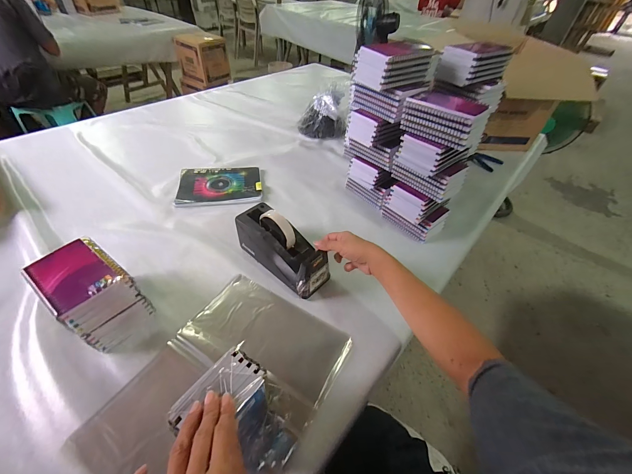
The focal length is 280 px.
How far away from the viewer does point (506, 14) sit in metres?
1.32

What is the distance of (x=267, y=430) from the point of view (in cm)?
38.4

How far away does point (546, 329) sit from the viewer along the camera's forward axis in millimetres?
1369

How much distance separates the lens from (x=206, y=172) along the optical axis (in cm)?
79.1

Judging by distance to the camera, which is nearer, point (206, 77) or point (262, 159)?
point (262, 159)

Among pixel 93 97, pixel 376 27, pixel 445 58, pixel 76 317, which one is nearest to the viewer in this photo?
pixel 76 317

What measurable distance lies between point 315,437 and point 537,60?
67.10 inches

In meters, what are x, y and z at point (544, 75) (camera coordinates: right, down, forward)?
(1.012, -0.715, 1.228)

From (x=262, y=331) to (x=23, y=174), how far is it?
76.6 cm

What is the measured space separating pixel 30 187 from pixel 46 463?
0.63m

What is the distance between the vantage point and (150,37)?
2029 mm

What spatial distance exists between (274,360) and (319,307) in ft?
0.40

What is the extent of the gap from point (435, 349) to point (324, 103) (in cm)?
78.3

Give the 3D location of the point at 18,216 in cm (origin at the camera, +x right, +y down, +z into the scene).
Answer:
(-68.4, -4.9, 63.7)

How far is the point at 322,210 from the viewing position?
727 millimetres

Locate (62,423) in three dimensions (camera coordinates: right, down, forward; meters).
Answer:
(-0.346, 0.254, 0.379)

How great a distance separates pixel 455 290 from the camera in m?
1.48

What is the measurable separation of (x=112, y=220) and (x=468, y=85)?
0.84 metres

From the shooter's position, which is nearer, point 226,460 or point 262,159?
point 226,460

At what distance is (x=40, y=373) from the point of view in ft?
1.40

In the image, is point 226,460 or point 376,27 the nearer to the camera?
point 226,460

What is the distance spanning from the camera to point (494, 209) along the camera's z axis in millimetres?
763

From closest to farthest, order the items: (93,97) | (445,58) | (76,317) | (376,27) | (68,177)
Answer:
(76,317) < (445,58) < (68,177) < (93,97) < (376,27)
